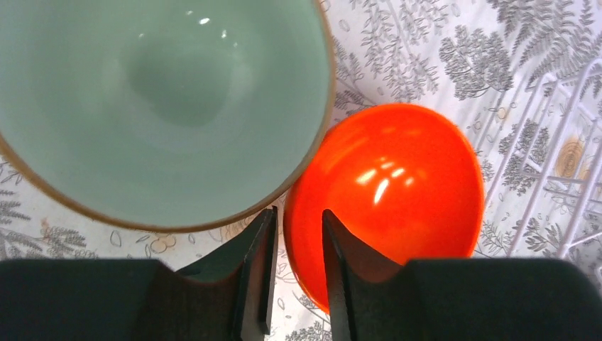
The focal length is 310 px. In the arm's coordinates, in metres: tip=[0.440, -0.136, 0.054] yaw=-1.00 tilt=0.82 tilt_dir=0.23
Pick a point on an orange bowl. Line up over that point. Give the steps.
Orange bowl: pixel (392, 174)
Where the gripper would land: (298, 212)
Error right in the picture ~ 0.063 m
Error up in the picture ~ 0.015 m
Picture right, in the arm's axes = (cos(yaw), sin(yaw)) = (cos(-1.00), sin(-1.00)) = (0.540, -0.841)
Picture up, in the arm's axes = (-sin(yaw), cos(yaw)) = (0.841, 0.540)
Move = error right * picture right + error up * picture up = 0.063 * (0.540, -0.841) + 0.015 * (0.841, 0.540) = (0.047, -0.045) m
New position = tip + move = (0.440, -0.136) + (0.047, -0.045) = (0.487, -0.181) m
Distance to move = sqrt(0.047**2 + (-0.045)**2) = 0.065 m
Lined up to begin with (within 0.02 m)? 0.065 >= 0.02, so no
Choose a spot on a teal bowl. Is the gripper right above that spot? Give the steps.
Teal bowl: pixel (168, 94)
Where the gripper would land: (298, 212)
Error right in the picture ~ -0.058 m
Error up in the picture ~ 0.059 m
Picture right, in the arm's axes = (cos(yaw), sin(yaw)) = (cos(-1.00), sin(-1.00)) = (0.540, -0.841)
Picture up, in the arm's axes = (-sin(yaw), cos(yaw)) = (0.841, 0.540)
Move = error right * picture right + error up * picture up = -0.058 * (0.540, -0.841) + 0.059 * (0.841, 0.540) = (0.018, 0.081) m
New position = tip + move = (0.440, -0.136) + (0.018, 0.081) = (0.458, -0.055) m
Distance to move = sqrt(0.018**2 + 0.081**2) = 0.083 m
Lined up (within 0.02 m)? 0.083 >= 0.02, so no
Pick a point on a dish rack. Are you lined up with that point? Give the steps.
Dish rack: pixel (573, 127)
Where the gripper would land: (298, 212)
Error right in the picture ~ 0.273 m
Error up in the picture ~ 0.047 m
Picture right, in the arm's axes = (cos(yaw), sin(yaw)) = (cos(-1.00), sin(-1.00)) = (0.540, -0.841)
Picture up, in the arm's axes = (-sin(yaw), cos(yaw)) = (0.841, 0.540)
Move = error right * picture right + error up * picture up = 0.273 * (0.540, -0.841) + 0.047 * (0.841, 0.540) = (0.187, -0.204) m
New position = tip + move = (0.440, -0.136) + (0.187, -0.204) = (0.627, -0.340) m
Distance to move = sqrt(0.187**2 + (-0.204)**2) = 0.277 m
Lined up (within 0.02 m)? 0.277 >= 0.02, so no
